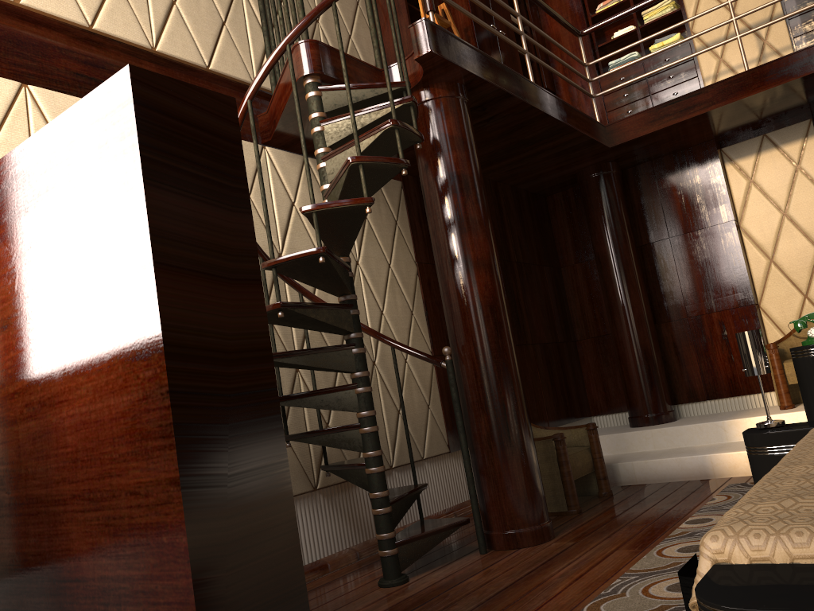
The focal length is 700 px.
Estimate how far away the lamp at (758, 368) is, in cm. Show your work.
Opposite edges: (748, 331), (770, 428)
Physical size ≈ 40.2 cm
Size in pixels = √((770 - 748)² + (428 - 331)²) = 99 px
Distance = focal length · physical size / size in pixels = 700 · 40.2 / 99 = 284.2 cm
